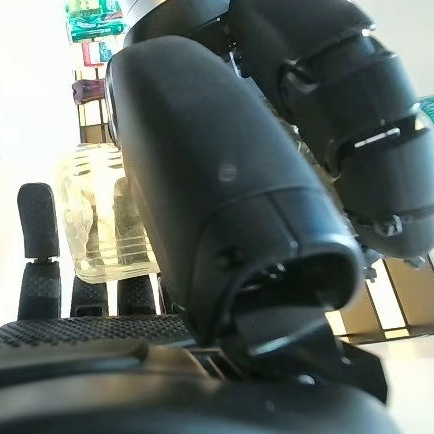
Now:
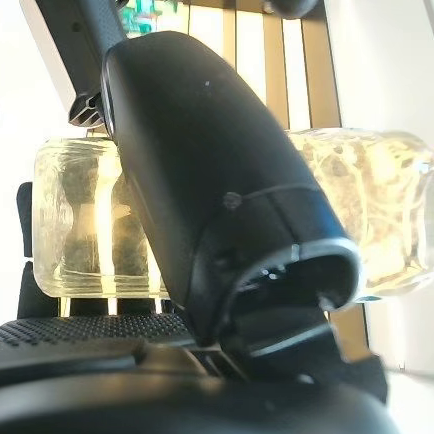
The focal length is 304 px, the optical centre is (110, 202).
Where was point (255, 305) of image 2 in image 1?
on the gripper
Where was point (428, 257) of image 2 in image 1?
out of view
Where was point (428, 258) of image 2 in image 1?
out of view
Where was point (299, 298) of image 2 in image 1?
on the gripper
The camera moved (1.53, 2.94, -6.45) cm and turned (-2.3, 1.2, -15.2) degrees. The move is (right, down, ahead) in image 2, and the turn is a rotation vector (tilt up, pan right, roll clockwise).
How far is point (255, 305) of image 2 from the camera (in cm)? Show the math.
Same point in image 1: it moves with the camera, so can't triangulate
Depth by eye ≈ 5.0 cm
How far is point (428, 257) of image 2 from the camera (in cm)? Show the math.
Same point in image 1: out of view, so can't triangulate
Depth by eye ≈ 8.4 cm
